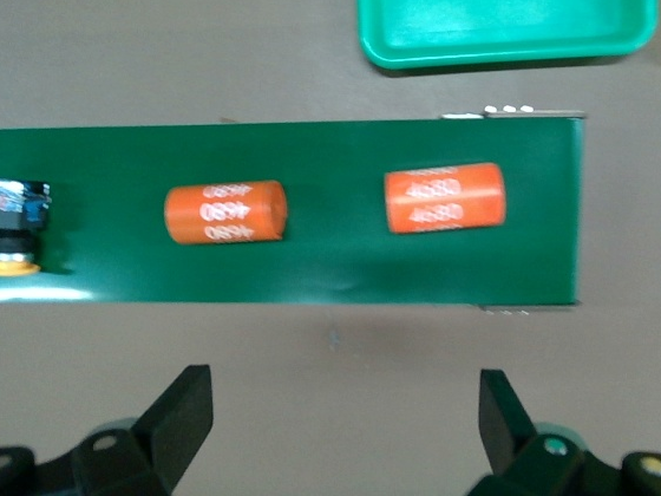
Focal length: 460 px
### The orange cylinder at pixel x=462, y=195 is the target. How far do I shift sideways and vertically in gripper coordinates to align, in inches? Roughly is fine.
3 inches right and 2 inches up

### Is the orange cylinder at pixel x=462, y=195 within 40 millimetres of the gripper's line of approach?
No

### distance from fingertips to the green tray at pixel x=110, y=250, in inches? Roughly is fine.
12 inches

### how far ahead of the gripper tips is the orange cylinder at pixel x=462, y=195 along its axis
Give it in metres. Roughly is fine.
0.17 metres

